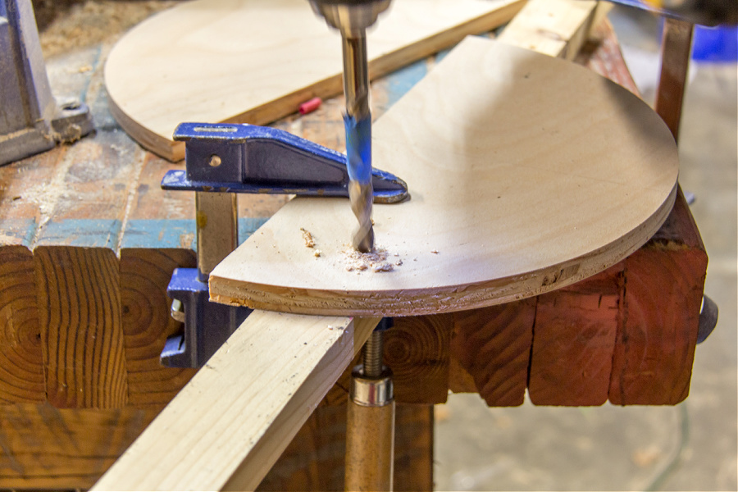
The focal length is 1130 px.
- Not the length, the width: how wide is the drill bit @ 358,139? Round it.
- 1 centimeter.
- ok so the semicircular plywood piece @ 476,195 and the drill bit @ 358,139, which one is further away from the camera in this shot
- The semicircular plywood piece.
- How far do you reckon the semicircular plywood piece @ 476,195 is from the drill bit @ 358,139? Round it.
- 11 centimeters.
